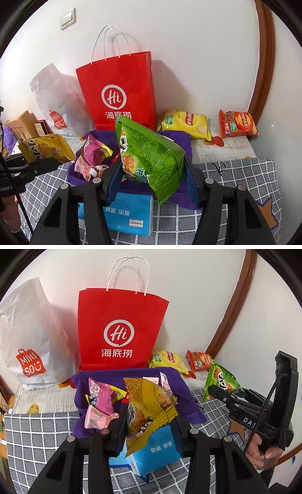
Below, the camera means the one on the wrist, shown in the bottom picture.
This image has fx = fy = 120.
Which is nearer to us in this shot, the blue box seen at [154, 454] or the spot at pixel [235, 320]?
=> It looks like the blue box seen at [154, 454] is nearer.
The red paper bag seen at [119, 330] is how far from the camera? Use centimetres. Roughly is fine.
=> It's 28 centimetres away.
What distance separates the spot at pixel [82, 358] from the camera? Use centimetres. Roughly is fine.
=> The spot at pixel [82, 358] sits about 30 centimetres away.
